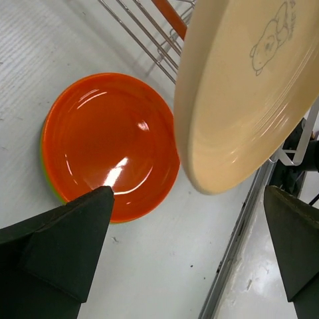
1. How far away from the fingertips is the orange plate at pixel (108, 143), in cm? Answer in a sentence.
The gap between the jaw tips and the orange plate at pixel (108, 143) is about 15.8 centimeters.
